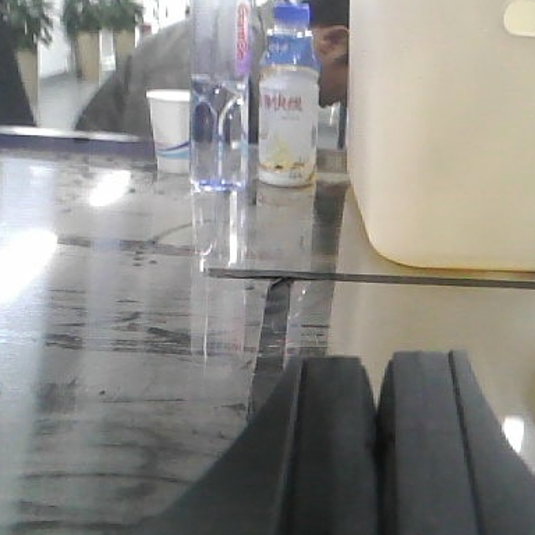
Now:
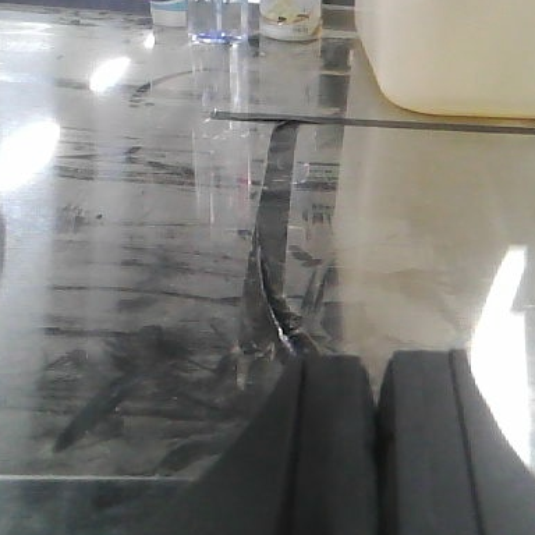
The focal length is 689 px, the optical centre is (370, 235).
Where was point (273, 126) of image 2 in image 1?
[269, 283]
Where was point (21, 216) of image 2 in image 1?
[27, 393]
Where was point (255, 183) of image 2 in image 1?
[250, 349]
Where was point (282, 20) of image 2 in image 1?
[279, 168]
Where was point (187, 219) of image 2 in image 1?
[185, 393]
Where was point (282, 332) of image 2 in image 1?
hidden
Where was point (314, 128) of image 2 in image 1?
[307, 285]
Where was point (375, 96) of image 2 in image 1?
[366, 247]
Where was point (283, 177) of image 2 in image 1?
[277, 342]
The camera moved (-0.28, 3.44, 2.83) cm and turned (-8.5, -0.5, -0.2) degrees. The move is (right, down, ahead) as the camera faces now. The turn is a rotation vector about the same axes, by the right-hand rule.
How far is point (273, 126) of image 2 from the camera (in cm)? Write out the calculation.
Match in image 1: (269, 283)
Lens distortion: small
Without the rotation = (269, 283) rotated by (8.5, 0.5, 0.2) degrees = (275, 180)
Shift in y = 180 - 126 = 54 px
Pixels from centre = 180 - 235 = -55 px
Depth = (focal length · move down - pixels from centre · move ahead) / shift = (689 · 3.44 - (-55) · 2.83) / 54 = (2370.16 - (-155.65)) / 54 = 2525.81 / 54 = 46.8 cm
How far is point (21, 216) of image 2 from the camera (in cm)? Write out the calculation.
Match in image 1: (27, 393)
Lens distortion: too large to triangulate
Estimated depth ≈ 32.3 cm
